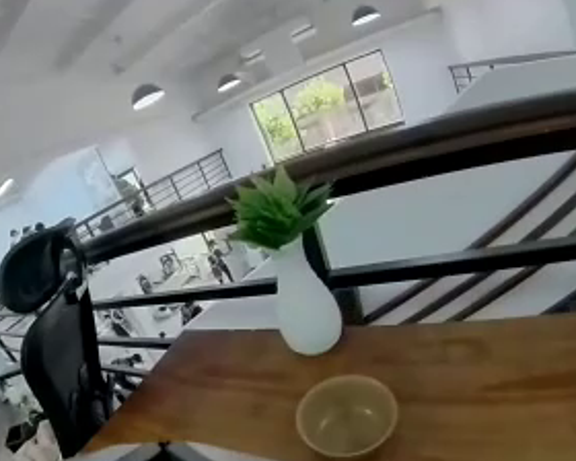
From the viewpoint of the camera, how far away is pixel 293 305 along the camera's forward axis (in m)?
0.520

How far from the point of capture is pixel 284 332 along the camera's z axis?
53.6cm

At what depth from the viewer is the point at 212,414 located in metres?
0.448

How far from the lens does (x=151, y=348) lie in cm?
98.6

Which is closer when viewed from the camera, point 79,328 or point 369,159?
point 369,159

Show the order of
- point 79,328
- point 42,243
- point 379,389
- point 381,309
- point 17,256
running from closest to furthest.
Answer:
point 379,389, point 17,256, point 42,243, point 79,328, point 381,309

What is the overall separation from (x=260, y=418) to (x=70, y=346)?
22.87 inches

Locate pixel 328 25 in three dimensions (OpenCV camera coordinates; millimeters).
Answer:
(1032, -4085, 6230)

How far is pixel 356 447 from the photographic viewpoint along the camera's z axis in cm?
35.3

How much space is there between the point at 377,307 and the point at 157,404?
213.0 cm

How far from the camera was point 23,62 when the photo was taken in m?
3.381

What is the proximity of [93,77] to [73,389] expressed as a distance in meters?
6.007

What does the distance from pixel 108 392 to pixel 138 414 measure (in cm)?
47.4

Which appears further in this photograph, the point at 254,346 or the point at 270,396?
the point at 254,346

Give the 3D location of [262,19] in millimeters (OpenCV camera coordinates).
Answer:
(-232, -4218, 5995)

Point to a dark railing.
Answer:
[546,116]

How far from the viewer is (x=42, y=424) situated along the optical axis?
0.736m

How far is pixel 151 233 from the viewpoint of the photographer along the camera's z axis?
72.6cm
